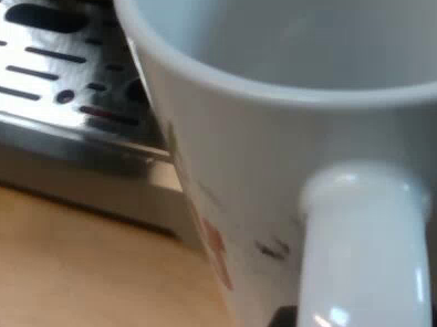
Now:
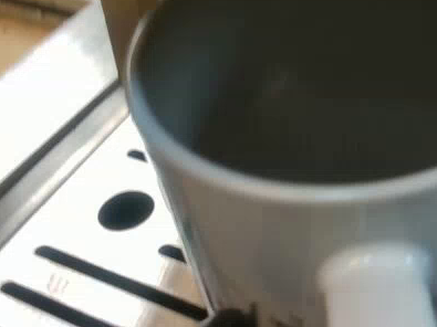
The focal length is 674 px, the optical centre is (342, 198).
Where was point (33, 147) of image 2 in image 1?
out of view
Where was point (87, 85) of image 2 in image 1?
out of view
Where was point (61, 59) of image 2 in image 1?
out of view
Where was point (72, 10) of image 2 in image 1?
out of view
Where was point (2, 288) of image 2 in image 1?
out of view
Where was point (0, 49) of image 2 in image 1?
out of view
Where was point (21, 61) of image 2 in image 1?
out of view
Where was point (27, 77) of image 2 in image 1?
out of view
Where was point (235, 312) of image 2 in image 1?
on the gripper
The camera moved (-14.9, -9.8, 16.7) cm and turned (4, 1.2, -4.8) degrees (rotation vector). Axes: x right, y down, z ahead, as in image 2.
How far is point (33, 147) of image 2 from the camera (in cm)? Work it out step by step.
Same point in image 1: out of view, so can't triangulate
Depth by eye: about 26.8 cm
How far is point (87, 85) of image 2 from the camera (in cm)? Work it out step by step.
Same point in image 1: out of view, so can't triangulate
Depth by eye: about 29.3 cm
